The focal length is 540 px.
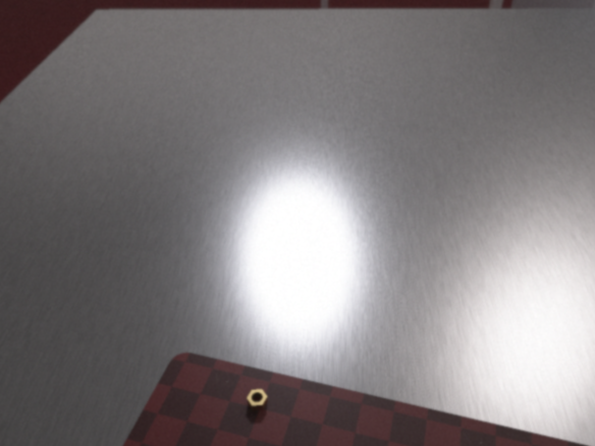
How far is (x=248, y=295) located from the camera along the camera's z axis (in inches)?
19.34

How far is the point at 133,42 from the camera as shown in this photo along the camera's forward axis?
3.197 ft

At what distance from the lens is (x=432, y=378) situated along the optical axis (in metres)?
0.419

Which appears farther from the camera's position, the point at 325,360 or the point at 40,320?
the point at 40,320

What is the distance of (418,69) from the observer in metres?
0.862

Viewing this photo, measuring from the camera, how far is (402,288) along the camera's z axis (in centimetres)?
49.4

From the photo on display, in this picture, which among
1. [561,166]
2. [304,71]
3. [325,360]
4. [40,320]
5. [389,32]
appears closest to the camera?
[325,360]

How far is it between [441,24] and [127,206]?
27.95 inches

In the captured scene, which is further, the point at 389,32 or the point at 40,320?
the point at 389,32

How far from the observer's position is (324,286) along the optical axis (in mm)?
498

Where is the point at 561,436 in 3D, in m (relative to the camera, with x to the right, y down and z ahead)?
(0.184, 0.149, 0.381)

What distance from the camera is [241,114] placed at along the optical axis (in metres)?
0.758

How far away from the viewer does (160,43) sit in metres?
0.968

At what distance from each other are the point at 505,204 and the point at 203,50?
1.938 feet

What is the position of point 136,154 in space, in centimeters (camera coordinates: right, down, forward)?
(-20.1, -8.5, 68.1)

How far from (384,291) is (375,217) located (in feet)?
0.350

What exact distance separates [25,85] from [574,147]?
2.597ft
